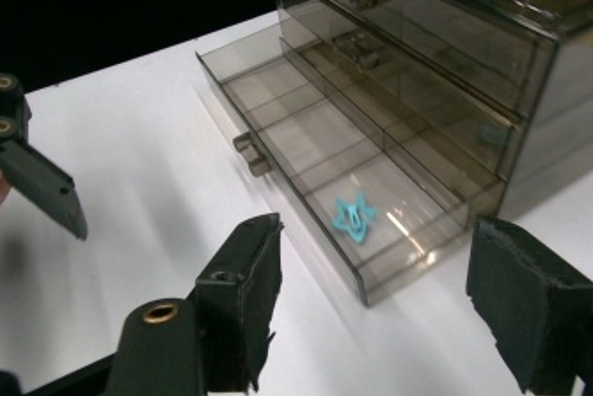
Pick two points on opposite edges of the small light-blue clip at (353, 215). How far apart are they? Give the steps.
Real size ~ 2.2 cm
Edge pixels: (336, 208), (372, 223)
Size in the image = sqrt((372 - 336)**2 + (223 - 208)**2) = 39 px
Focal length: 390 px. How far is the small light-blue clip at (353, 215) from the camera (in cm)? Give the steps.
Depth = focal length * real size / size in the image = 390 * 2.2 / 39 = 22.0 cm
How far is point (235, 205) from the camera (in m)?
0.23
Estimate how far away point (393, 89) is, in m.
0.21
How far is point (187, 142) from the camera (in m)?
0.27
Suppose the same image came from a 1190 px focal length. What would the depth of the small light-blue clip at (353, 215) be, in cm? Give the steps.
Depth = focal length * real size / size in the image = 1190 * 2.2 / 39 = 67.1 cm
